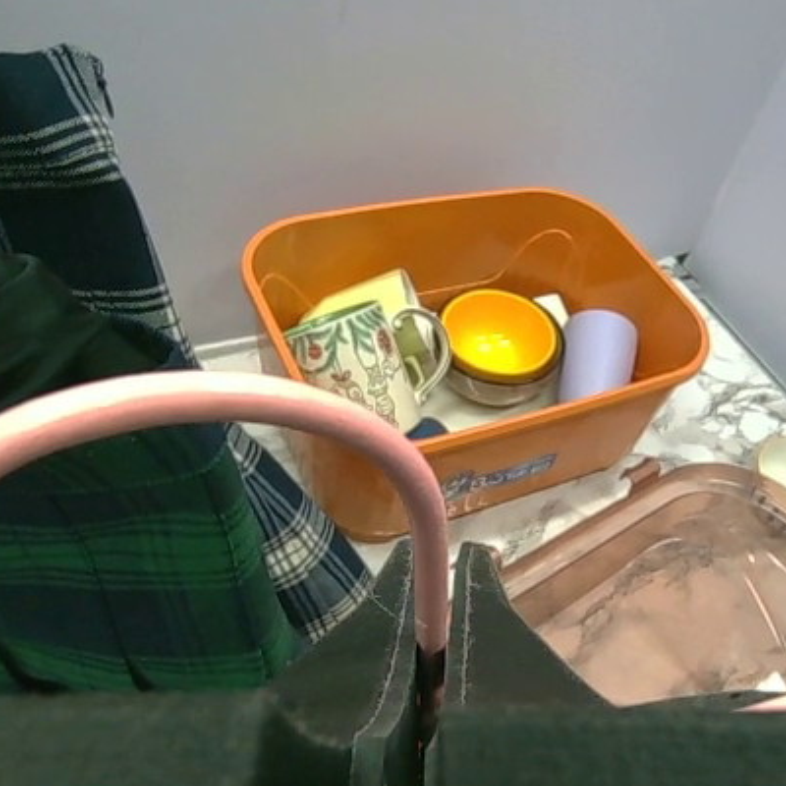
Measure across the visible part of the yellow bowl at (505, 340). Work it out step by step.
Physical size ≈ 10.8 cm
Edges: (449, 336), (559, 336)
Apparent size = 559 − 449 = 110 px
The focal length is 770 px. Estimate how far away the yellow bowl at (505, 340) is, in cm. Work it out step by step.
Distance from the camera = focal length × physical size / apparent size = 770 × 10.8 / 110 = 75.6 cm
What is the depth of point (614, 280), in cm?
80.7
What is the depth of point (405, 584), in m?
0.118
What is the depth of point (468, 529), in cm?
72.2
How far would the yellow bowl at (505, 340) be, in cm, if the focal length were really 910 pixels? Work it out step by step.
Distance from the camera = focal length × physical size / apparent size = 910 × 10.8 / 110 = 89.3 cm
